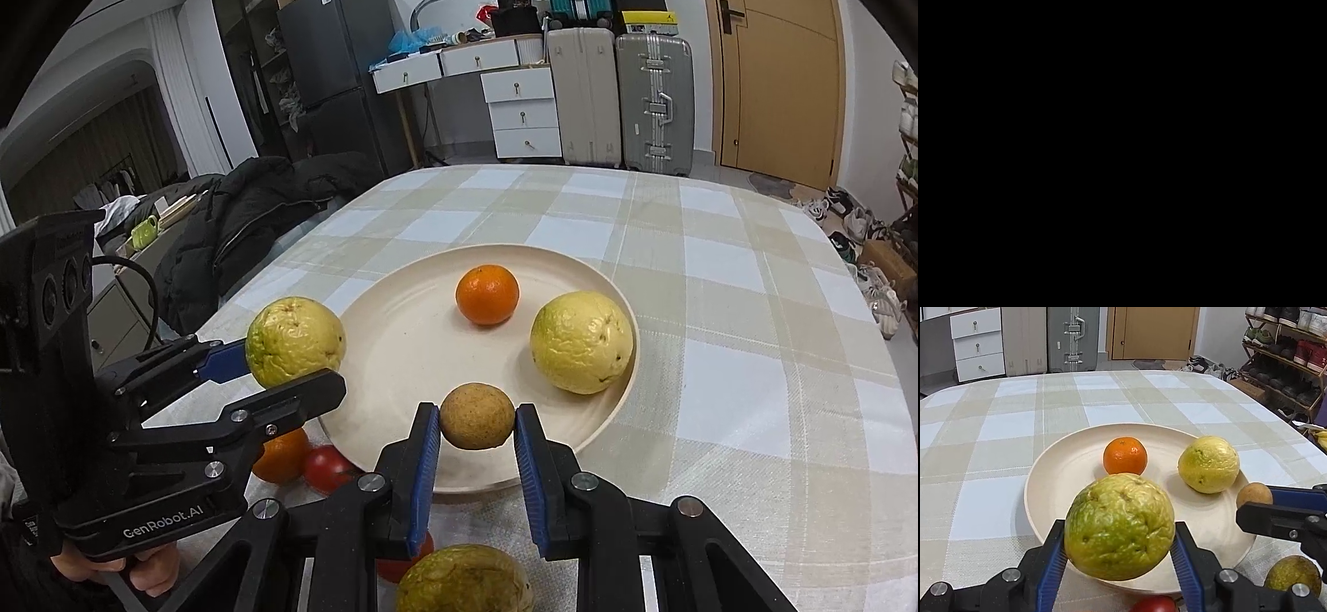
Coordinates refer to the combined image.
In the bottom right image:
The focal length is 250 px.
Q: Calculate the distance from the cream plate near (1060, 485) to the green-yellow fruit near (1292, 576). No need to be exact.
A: Around 8in.
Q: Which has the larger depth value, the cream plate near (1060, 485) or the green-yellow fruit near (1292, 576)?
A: The cream plate.
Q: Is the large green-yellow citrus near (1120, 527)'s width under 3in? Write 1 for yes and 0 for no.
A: 1
